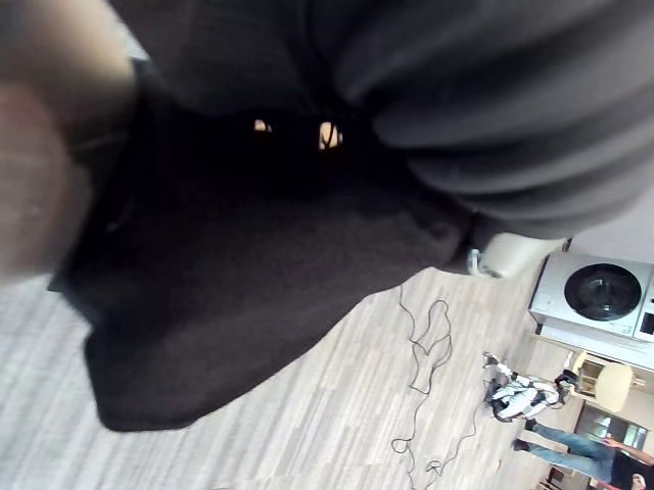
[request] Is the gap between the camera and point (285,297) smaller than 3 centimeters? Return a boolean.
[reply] false
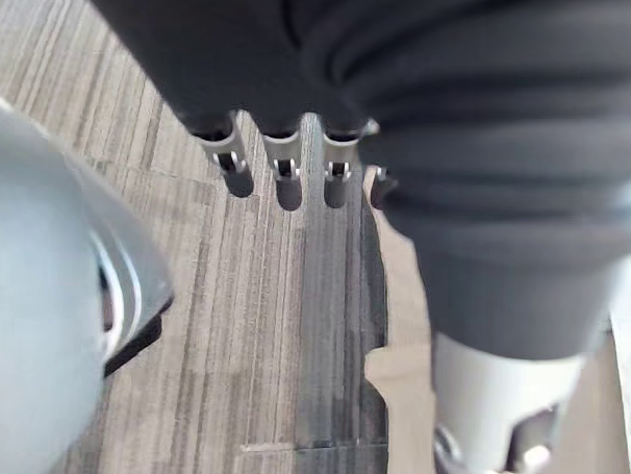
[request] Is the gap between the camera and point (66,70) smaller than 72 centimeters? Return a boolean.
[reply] true
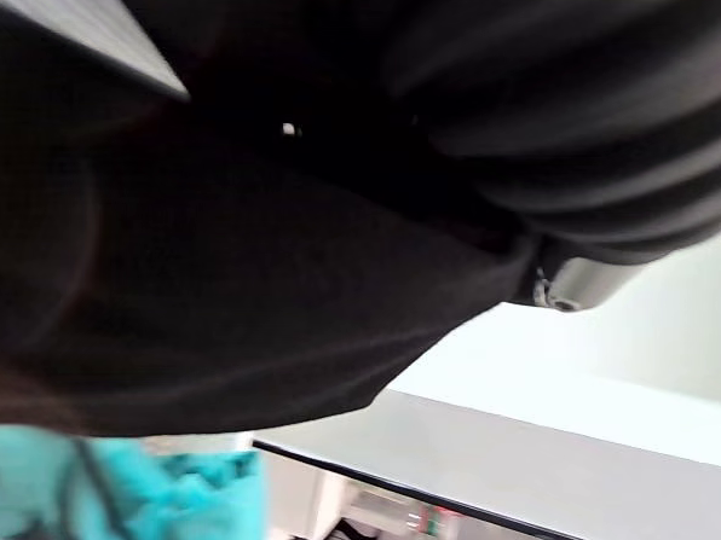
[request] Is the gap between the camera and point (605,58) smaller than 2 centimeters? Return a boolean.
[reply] false
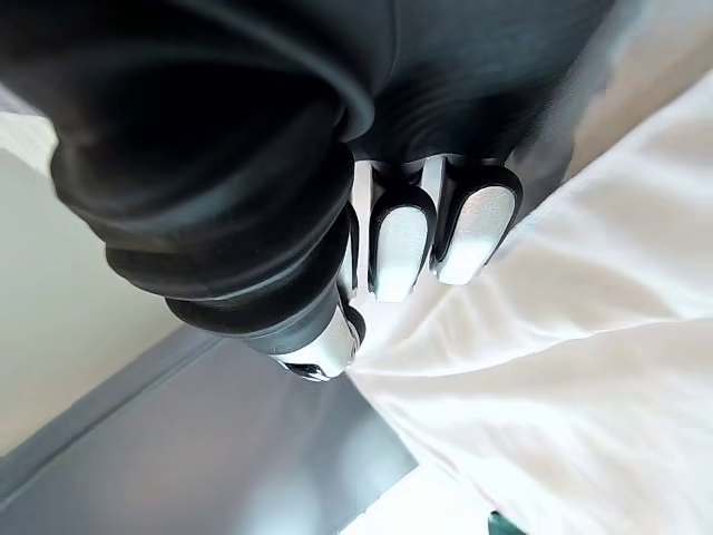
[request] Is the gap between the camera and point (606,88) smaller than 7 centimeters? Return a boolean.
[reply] false
